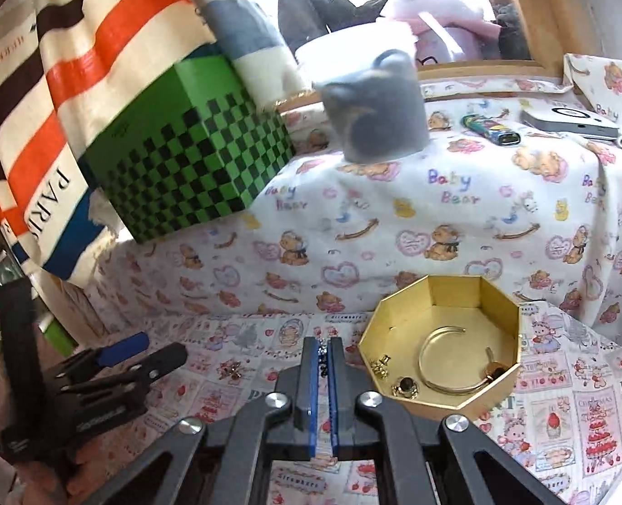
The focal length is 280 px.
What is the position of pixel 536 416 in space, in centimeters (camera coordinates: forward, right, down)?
(11.9, 15.8, 11.1)

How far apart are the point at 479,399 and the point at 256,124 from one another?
27.7 centimetres

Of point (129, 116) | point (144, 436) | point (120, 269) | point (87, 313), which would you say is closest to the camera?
point (129, 116)

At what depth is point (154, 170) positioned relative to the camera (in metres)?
0.210

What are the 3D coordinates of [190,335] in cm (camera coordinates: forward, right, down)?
(33.2, -16.0, 10.7)

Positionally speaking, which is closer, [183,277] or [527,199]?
[527,199]

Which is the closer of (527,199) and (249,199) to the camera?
(527,199)

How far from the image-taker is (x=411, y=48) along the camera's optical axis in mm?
155

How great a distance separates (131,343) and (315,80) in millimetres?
282

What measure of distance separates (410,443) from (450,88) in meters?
0.294

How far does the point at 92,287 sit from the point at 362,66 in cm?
63.7

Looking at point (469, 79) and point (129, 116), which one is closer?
point (129, 116)

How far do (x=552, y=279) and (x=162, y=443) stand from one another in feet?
0.956

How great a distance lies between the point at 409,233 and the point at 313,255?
8.7 centimetres

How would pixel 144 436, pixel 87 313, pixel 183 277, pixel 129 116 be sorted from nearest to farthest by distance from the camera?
pixel 129 116, pixel 144 436, pixel 183 277, pixel 87 313

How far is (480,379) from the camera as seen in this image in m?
0.161

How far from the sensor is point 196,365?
0.283 meters

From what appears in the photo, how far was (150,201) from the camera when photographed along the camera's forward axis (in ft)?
0.773

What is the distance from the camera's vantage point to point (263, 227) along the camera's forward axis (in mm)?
246

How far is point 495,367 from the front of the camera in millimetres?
157

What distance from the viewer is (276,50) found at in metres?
0.199

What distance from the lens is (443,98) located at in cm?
22.6

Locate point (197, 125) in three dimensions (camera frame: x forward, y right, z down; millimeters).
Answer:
(175, -82, -93)
